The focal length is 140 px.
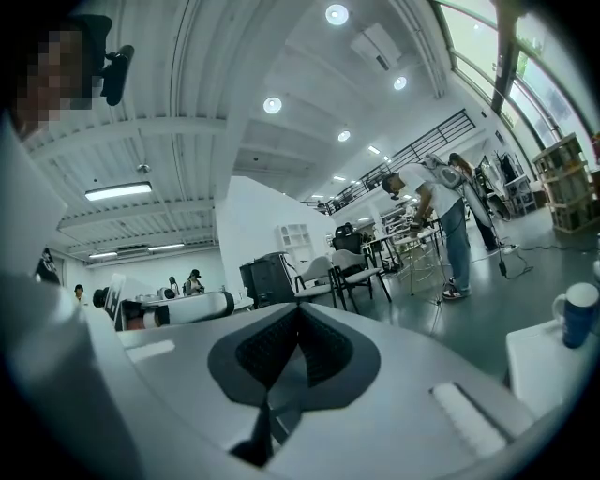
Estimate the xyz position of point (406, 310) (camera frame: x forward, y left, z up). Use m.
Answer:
(1.116, -1.056, -0.763)

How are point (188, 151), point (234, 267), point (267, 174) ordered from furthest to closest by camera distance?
point (267, 174) > point (234, 267) > point (188, 151)

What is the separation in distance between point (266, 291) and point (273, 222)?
81.22 inches

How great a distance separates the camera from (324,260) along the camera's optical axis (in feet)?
6.120

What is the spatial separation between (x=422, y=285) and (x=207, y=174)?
12.002 feet

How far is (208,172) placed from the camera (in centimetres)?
204.8

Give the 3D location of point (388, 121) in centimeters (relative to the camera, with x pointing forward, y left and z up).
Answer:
(439.0, -367.2, 469.3)

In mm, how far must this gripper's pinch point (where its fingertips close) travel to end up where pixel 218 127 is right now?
1922

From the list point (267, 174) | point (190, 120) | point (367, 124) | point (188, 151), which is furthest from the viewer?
point (267, 174)

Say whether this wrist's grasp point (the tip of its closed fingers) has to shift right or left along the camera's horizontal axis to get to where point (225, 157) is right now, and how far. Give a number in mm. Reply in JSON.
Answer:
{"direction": "left", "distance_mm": 1004}

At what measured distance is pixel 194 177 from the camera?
6.625 feet

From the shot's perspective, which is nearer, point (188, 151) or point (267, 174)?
point (188, 151)

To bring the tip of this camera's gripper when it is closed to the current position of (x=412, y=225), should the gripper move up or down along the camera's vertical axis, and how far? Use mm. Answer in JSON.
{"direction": "up", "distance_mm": 136}

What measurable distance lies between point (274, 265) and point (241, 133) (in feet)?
6.267

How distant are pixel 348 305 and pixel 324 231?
11.022 feet

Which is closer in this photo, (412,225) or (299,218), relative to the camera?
(412,225)

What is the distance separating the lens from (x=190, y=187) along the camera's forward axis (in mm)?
2188

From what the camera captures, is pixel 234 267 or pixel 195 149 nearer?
pixel 195 149

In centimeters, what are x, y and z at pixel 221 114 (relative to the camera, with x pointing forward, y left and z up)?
(124.5, 92.3, 140.6)

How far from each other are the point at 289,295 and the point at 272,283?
1.127ft

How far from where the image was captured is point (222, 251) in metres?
2.371

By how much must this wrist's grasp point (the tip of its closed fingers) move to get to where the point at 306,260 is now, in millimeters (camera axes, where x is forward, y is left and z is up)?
(3847, -173, -680)

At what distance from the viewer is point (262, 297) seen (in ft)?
7.239

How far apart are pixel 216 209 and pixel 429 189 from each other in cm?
315.3

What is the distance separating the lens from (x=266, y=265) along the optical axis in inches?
86.61

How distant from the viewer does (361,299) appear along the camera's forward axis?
1869 mm

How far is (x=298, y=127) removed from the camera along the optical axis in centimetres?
521.7
